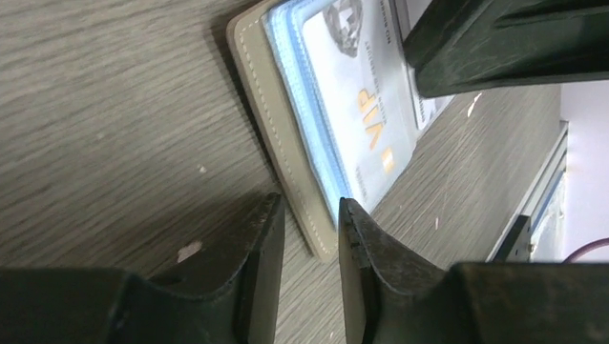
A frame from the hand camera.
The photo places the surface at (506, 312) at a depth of 0.032 meters.
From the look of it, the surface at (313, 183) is 0.158 meters from the camera.
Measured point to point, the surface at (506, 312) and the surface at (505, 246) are 0.403 meters apart.
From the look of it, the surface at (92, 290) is 0.034 meters from the camera.
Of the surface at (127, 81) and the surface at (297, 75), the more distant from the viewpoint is the surface at (297, 75).
